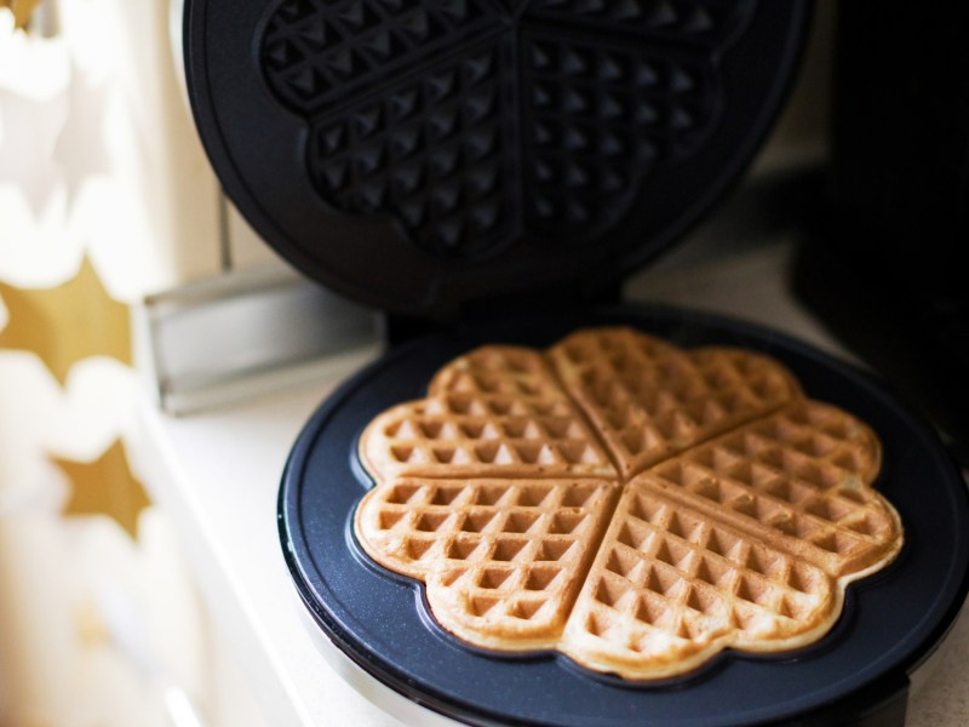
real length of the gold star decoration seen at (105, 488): 1.7 inches.
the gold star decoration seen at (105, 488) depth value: 29.7 inches.
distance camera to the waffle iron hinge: 28.3 inches.
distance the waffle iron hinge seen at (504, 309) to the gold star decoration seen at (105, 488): 7.3 inches.
